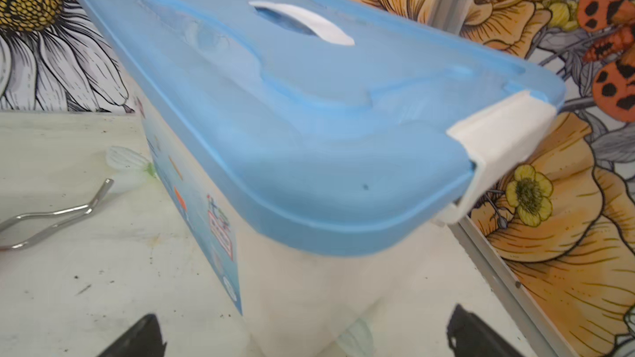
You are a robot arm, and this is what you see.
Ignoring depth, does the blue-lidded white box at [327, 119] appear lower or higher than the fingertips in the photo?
Higher
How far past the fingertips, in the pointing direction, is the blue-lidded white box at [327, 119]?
Approximately 4.6 cm
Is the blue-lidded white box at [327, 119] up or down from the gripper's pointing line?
Up
